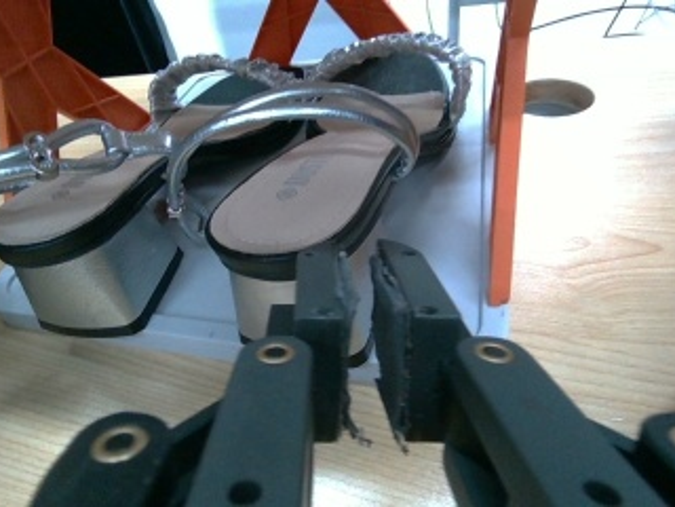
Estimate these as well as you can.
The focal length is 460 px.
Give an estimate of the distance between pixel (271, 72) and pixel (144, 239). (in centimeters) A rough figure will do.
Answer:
Straight line: 13 cm.
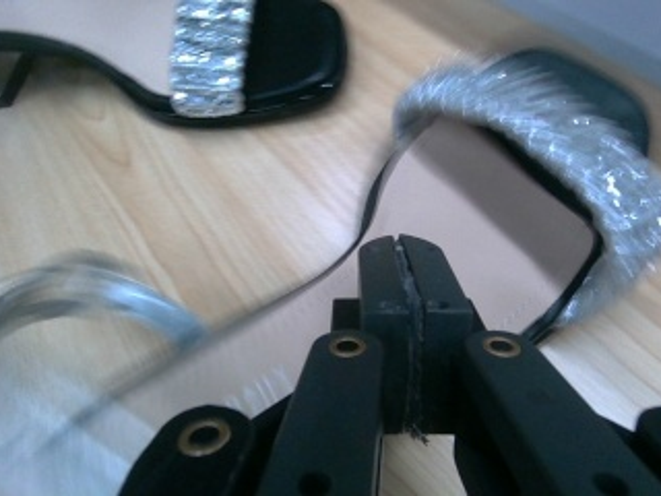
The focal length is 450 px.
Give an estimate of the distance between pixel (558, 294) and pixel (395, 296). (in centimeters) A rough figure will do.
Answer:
Straight line: 6 cm.
